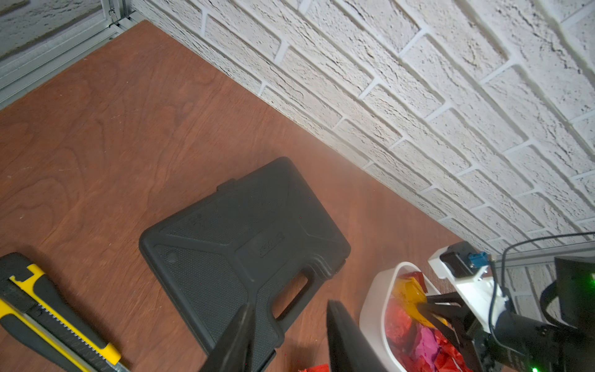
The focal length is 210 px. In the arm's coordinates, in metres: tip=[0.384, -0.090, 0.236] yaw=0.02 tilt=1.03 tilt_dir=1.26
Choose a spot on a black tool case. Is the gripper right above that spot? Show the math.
Black tool case: pixel (224, 253)
Going straight down, the gripper lands at: (220, 309)
Offset right in the picture ≈ -0.005 m
Offset up in the picture ≈ 0.054 m
Picture right, in the arm's axes = (cos(yaw), sin(yaw)) = (cos(0.02), sin(0.02)) = (1.000, 0.020)
Picture up, in the arm's axes = (-sin(yaw), cos(yaw)) = (-0.020, 1.000)
Move = offset right * picture right + offset up * picture up = -0.005 * (1.000, 0.020) + 0.054 * (-0.020, 1.000) = (-0.006, 0.054) m
New position = tip + move = (0.384, -0.090) + (-0.006, 0.054) = (0.378, -0.036) m
Length of the move = sqrt((-0.006)^2 + 0.054^2) = 0.054 m
Lined up (within 0.02 m)? 0.054 >= 0.02, so no
